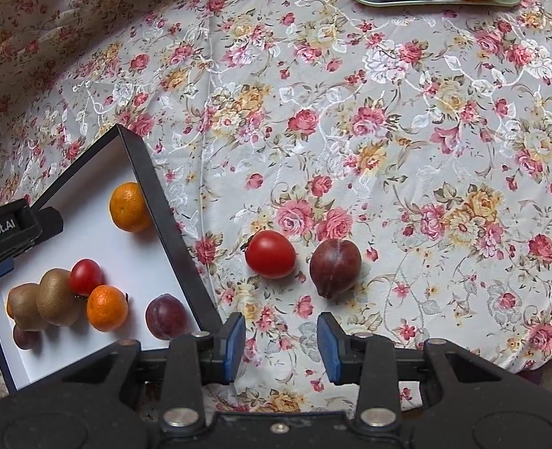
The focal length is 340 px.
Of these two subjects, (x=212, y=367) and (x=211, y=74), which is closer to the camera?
(x=212, y=367)

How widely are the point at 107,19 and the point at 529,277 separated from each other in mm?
527

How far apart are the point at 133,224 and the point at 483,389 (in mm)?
260

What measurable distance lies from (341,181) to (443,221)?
81mm

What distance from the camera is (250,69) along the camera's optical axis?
0.901 feet

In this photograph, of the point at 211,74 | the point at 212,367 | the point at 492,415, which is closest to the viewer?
the point at 492,415

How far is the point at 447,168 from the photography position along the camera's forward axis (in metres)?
0.224

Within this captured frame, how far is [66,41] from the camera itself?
0.332 metres

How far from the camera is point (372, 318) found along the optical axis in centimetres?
22.8

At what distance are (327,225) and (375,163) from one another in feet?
0.192

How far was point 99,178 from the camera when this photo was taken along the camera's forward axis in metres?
0.300

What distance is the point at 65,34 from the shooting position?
316 mm

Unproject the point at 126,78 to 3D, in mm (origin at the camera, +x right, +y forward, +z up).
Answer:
(-162, 315, 160)

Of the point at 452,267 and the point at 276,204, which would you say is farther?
the point at 276,204

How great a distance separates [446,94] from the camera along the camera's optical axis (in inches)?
9.02

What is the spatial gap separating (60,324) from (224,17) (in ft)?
1.131

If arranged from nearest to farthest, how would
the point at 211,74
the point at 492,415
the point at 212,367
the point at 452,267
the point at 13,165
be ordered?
the point at 492,415 → the point at 212,367 → the point at 452,267 → the point at 211,74 → the point at 13,165

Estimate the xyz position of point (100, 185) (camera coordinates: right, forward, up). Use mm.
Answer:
(-175, 301, 40)

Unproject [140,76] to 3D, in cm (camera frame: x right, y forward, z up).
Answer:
(-14.3, 31.0, 15.7)

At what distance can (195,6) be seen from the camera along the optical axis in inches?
12.01

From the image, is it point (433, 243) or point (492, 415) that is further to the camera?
point (433, 243)

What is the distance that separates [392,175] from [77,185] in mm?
292

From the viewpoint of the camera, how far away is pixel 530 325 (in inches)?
7.69
